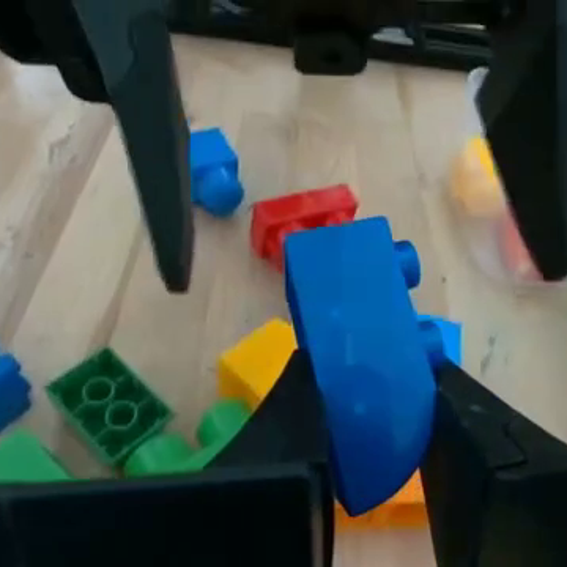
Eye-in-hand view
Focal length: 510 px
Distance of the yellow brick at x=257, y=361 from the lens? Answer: 22.6 cm
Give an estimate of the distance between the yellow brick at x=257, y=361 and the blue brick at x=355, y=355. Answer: 14.5 cm
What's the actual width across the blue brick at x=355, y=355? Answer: 2.0 cm
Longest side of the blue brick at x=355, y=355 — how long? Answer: 4.8 cm
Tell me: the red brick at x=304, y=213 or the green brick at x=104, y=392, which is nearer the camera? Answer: the green brick
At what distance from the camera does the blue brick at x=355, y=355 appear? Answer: 8.7 cm
